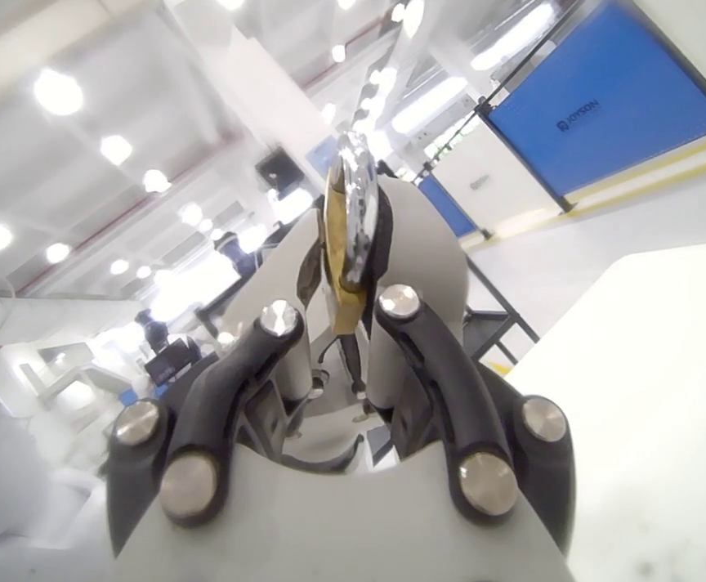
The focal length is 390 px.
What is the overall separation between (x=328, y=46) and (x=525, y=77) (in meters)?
2.988

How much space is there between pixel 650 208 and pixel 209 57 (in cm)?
330.1

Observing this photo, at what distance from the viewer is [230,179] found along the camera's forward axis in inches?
225.72

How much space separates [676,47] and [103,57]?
409.6cm

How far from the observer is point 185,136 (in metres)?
4.590

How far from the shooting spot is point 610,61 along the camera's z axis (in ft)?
6.820

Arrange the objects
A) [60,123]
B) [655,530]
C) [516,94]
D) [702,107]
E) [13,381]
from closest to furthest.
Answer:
[655,530], [702,107], [516,94], [60,123], [13,381]

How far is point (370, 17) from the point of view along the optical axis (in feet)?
14.807

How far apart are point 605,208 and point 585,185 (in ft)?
1.497

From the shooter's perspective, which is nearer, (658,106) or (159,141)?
(658,106)

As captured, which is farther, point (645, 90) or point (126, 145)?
point (126, 145)

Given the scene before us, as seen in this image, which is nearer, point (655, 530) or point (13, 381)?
point (655, 530)

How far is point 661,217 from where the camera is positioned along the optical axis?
200.1 cm

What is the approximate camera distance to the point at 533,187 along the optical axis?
3324mm

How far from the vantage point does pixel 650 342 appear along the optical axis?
1.506 ft

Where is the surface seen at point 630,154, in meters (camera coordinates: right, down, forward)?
(1.869, -0.898, 2.471)

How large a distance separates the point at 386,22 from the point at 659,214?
14.493 ft

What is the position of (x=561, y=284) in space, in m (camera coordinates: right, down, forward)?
(1.271, -0.038, 2.404)

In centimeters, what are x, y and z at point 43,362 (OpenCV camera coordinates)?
(-438.3, 103.0, 565.2)

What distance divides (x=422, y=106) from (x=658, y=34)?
14.093ft

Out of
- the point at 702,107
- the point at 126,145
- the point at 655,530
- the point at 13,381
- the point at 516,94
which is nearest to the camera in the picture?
the point at 655,530

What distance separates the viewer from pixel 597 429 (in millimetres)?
433

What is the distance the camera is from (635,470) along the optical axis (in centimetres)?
36.2
